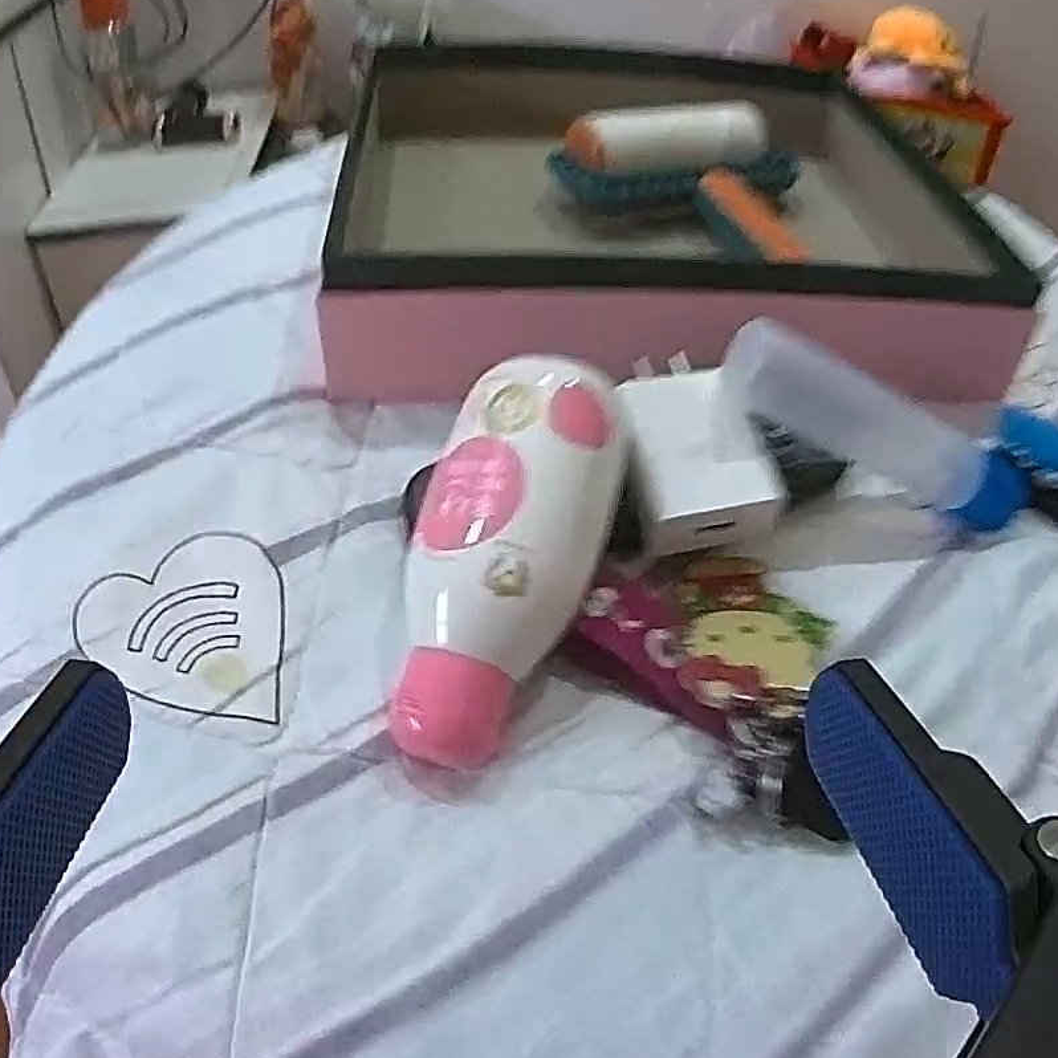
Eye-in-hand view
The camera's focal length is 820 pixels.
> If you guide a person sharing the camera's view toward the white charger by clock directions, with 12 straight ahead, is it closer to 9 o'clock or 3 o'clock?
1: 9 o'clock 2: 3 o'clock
2
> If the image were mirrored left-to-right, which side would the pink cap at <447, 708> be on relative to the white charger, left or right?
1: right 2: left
1
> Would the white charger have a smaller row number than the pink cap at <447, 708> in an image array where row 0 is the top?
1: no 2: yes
2
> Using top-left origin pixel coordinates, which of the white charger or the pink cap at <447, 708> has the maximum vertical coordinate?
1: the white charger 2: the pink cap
2
